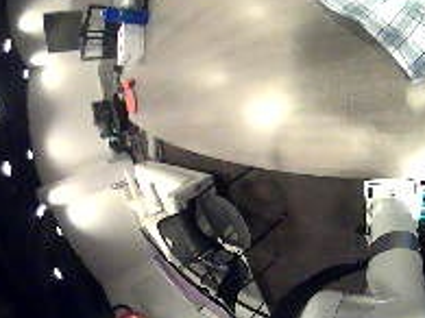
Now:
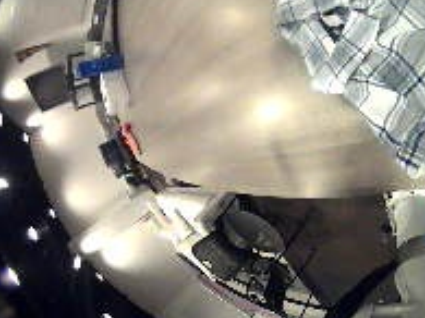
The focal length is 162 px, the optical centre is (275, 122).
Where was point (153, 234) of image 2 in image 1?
[122, 202]
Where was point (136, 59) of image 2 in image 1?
[160, 21]
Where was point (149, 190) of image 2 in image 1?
[129, 159]
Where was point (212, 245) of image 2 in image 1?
[179, 224]
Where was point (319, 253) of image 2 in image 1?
[281, 260]
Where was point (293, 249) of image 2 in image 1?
[257, 250]
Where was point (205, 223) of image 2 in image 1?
[178, 200]
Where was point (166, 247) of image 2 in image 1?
[132, 218]
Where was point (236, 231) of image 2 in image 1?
[206, 217]
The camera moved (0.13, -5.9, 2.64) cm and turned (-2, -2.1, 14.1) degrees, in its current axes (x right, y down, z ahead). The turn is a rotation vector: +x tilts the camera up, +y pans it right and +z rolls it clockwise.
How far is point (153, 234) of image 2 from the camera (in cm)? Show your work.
Same point in image 1: (122, 202)
Lens distortion: too large to triangulate
Estimated depth ≈ 304.7 cm
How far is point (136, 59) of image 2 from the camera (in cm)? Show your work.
Same point in image 1: (160, 21)
Lens distortion: too large to triangulate
Estimated depth ≈ 46.2 cm
